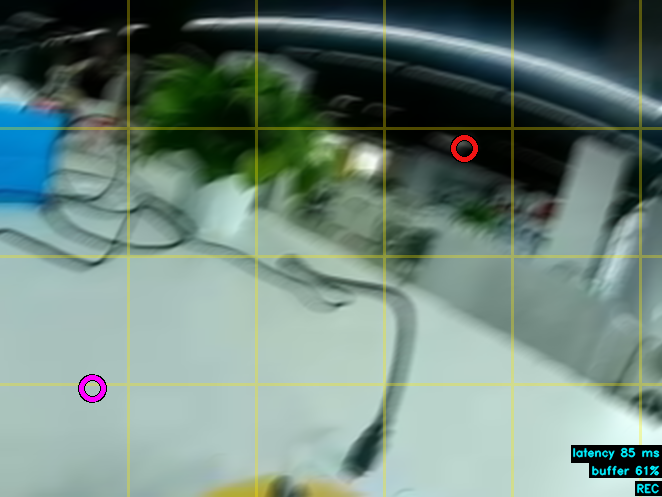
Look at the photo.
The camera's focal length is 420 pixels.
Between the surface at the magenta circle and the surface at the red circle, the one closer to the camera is the surface at the magenta circle.
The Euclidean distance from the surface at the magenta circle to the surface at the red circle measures 207 inches.
